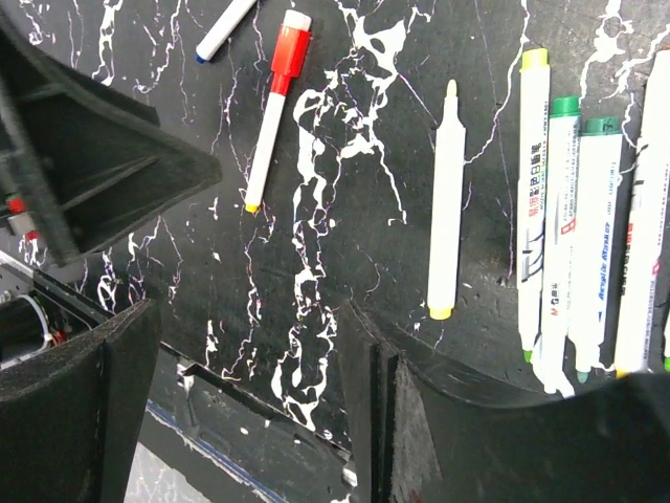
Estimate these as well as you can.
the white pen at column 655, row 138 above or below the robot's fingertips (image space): Above
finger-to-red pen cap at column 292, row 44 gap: 157 mm
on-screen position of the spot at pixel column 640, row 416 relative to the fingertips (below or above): Below
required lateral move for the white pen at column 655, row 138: Right
